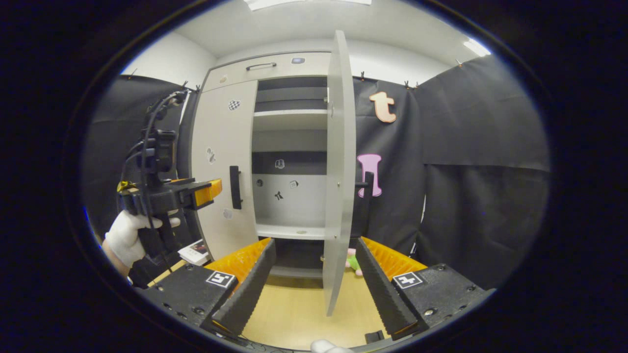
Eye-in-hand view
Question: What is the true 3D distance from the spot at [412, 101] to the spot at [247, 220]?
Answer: The estimated distance from the spot at [247, 220] to the spot at [412, 101] is 1244 millimetres.

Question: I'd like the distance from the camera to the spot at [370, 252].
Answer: The distance between the lens and the spot at [370, 252] is 113 millimetres.

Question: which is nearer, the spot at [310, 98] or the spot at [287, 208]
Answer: Of the spot at [310, 98] and the spot at [287, 208], the one in front from the camera's view is the spot at [310, 98].

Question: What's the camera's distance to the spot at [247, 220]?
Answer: The camera sees the spot at [247, 220] at a depth of 430 millimetres.

